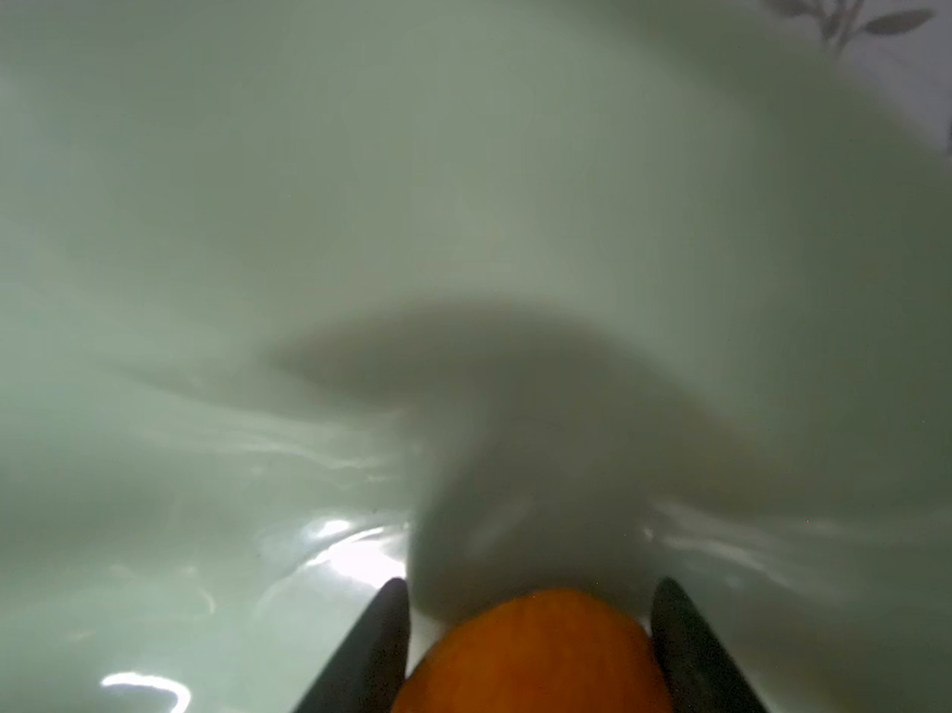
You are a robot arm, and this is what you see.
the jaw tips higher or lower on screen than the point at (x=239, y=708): Higher.
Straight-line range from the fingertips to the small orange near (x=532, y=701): 0.017 m.
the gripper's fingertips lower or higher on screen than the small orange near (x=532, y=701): Higher.
